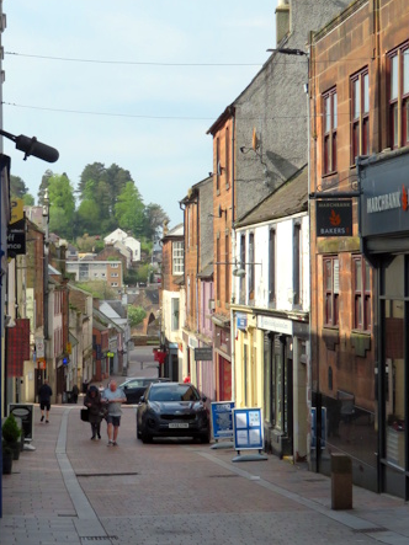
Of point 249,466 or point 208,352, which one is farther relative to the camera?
point 208,352

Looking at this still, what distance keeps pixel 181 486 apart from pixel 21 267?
28633mm

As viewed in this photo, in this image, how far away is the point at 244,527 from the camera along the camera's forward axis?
1542 cm

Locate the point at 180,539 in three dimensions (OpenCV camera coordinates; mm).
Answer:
(-295, 3272, 14394)

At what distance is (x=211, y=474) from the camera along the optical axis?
2279 cm

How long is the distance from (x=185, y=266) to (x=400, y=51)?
4021cm

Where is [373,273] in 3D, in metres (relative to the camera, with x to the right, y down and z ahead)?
(2.87, 0.02, 19.61)

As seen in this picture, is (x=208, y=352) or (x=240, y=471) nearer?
(x=240, y=471)

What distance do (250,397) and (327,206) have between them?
1545 centimetres

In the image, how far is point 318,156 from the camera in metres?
24.1

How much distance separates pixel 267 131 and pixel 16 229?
52.6ft

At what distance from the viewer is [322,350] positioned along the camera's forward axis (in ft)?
79.8

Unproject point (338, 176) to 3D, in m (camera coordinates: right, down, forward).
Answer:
(2.61, -1.87, 22.45)

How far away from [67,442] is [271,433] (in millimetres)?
5658

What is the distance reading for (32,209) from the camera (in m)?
61.5

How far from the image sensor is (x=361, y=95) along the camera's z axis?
20.8 meters

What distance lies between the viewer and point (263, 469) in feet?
80.7

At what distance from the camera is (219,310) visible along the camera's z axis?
43.1m

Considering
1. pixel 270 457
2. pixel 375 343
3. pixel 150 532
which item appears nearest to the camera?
pixel 150 532

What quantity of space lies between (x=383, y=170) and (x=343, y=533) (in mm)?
6171

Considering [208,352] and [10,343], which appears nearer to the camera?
[10,343]

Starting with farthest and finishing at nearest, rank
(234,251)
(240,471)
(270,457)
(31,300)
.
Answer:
(31,300), (234,251), (270,457), (240,471)

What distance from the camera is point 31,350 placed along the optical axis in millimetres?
50796
